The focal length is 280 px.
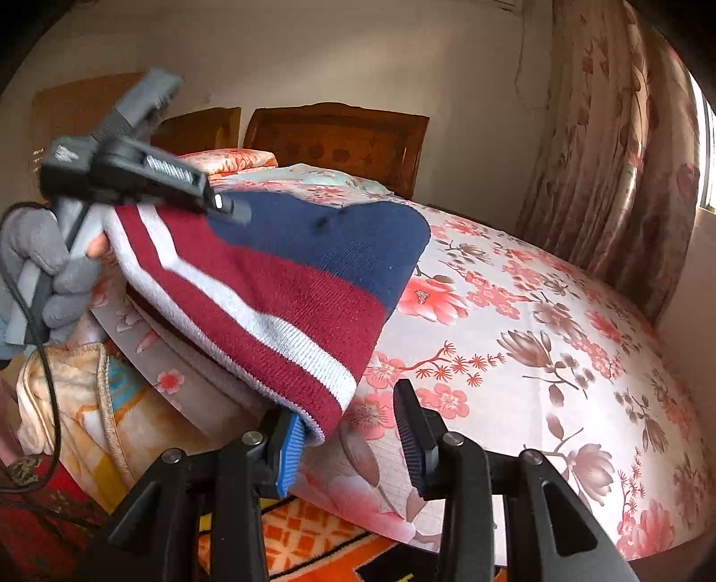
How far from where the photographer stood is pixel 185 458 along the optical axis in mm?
62

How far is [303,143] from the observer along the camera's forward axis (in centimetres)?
179.4

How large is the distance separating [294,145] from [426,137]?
3.271 ft

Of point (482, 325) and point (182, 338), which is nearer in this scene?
point (182, 338)

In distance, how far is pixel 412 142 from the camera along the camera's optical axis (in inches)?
60.20

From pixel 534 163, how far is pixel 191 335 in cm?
195.5

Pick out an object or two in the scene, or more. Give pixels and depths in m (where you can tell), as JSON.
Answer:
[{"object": "patterned rug", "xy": [313, 537], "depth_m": 0.109}, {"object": "wooden headboard", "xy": [336, 139], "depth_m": 1.697}, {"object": "floral bed", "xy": [537, 313], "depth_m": 0.249}, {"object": "knit hat", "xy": [287, 286]}]

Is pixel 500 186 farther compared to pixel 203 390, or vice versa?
pixel 500 186

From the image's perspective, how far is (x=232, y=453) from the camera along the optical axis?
6.6 cm

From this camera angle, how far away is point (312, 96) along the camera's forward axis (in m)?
1.679

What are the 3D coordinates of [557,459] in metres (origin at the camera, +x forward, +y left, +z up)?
(0.113, -0.122, -0.087)

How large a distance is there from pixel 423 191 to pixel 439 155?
297mm

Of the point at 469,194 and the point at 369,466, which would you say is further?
the point at 469,194

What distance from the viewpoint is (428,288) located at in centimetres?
25.1

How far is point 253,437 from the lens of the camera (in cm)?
7.4

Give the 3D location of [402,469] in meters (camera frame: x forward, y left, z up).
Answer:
(0.111, -0.024, -0.072)

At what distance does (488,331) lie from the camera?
208 millimetres

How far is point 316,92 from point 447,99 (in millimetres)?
1019
